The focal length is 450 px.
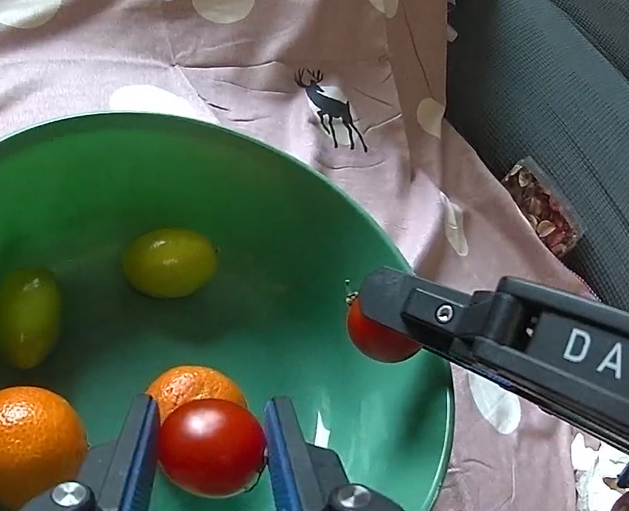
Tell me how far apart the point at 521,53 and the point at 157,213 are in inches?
25.16

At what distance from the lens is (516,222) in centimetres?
53.1

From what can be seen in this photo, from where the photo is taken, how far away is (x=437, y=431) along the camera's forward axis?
156mm

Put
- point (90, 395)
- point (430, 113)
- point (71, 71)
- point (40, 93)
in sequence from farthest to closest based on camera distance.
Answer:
point (430, 113) → point (71, 71) → point (40, 93) → point (90, 395)

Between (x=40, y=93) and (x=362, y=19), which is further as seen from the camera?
(x=362, y=19)

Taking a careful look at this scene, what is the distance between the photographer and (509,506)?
0.260 metres

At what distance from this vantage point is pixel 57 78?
29.4 cm

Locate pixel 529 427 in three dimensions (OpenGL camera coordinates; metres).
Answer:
(0.187, -0.134, -0.328)

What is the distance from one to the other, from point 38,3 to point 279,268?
1.108 feet

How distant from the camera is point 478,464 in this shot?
0.268 metres

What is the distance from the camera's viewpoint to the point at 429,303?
12.9cm

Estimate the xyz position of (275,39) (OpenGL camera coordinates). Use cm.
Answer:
(-3.1, 22.6, -43.4)

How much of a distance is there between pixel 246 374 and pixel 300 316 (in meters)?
0.042

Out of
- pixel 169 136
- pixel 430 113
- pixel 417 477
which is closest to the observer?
pixel 417 477

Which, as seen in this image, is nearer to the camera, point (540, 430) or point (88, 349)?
point (88, 349)

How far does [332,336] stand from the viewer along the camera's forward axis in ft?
0.746

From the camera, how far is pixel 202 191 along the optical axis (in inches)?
8.60

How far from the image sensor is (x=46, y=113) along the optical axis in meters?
0.266

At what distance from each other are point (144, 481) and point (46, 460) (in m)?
0.055

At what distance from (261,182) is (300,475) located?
159mm

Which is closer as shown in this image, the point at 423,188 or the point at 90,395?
the point at 90,395

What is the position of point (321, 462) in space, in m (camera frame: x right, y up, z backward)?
(0.003, -0.045, -0.092)

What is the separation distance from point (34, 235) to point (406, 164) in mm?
401
